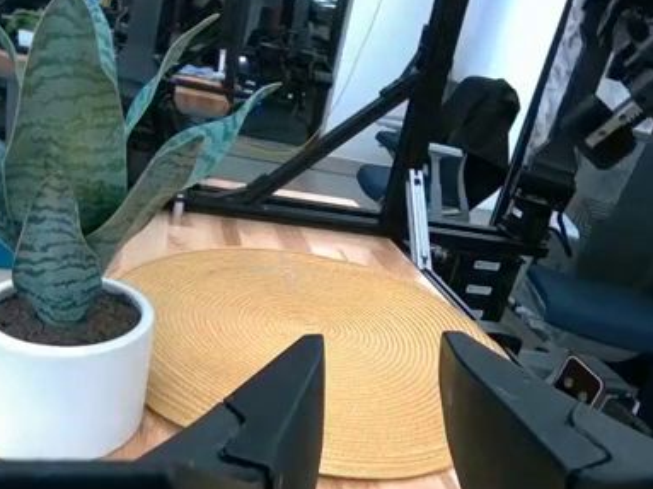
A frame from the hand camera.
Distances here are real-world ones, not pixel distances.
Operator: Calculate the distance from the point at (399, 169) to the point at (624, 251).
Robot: About 1.877 meters, straight-line.
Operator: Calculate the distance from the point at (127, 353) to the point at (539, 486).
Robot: About 0.272 meters, straight-line.
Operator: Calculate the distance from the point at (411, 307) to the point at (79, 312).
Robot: About 0.372 meters, straight-line.
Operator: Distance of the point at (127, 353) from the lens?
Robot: Approximately 0.300 meters.
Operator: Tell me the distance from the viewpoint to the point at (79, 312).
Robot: Somewhere near 0.308 meters.
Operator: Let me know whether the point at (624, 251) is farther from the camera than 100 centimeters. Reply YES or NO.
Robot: YES
